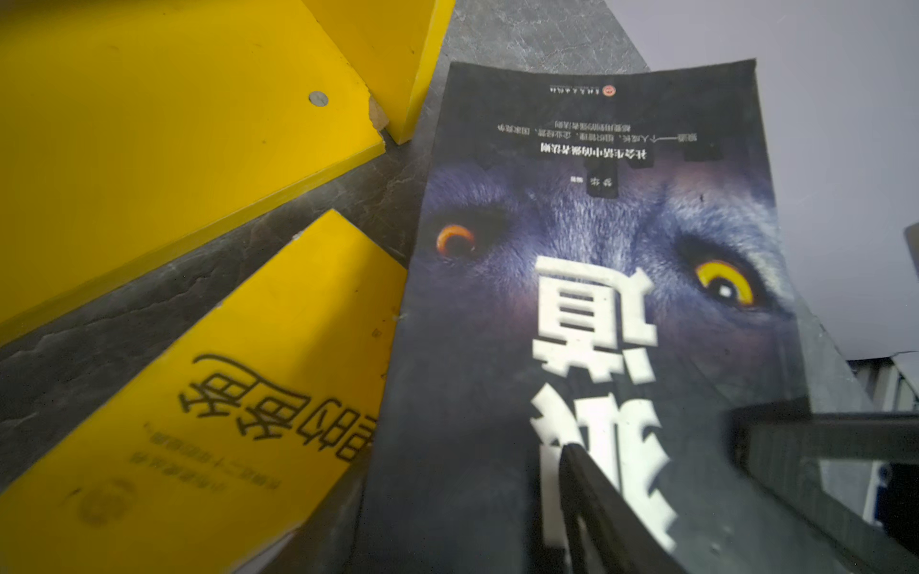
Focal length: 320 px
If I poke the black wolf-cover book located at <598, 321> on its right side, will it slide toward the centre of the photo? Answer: yes
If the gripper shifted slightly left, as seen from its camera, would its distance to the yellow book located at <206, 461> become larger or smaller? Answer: smaller
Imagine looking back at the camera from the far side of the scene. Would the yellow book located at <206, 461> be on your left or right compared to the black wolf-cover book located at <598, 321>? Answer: right
